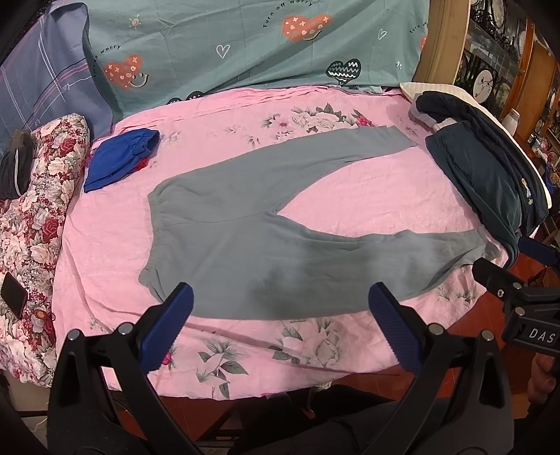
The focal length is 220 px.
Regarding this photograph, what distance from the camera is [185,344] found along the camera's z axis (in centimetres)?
25.8

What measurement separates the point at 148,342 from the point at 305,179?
16.26 inches

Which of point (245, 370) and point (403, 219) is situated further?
point (403, 219)

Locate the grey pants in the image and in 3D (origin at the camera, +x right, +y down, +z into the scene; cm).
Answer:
[244,230], at (-6.0, 1.4, 36.8)

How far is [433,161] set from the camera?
523 mm

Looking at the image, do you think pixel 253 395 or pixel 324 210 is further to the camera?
pixel 324 210

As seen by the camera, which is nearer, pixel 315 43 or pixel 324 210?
pixel 324 210

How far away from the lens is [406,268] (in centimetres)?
32.0

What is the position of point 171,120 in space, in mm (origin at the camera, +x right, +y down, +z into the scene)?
(-342, -323, 563)

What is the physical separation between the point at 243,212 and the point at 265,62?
1.724 ft

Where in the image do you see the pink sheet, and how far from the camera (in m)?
(350, 209), 0.398 m

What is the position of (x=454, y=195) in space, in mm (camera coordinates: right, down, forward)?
(478, -76, 444)

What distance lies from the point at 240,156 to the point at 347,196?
0.256 meters

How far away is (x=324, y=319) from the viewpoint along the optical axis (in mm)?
282

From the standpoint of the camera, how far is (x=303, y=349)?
256 mm

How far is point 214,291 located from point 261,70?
668 millimetres

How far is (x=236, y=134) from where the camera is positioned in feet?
1.706

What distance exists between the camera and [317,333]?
0.885 feet

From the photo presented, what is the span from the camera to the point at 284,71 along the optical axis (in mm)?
589
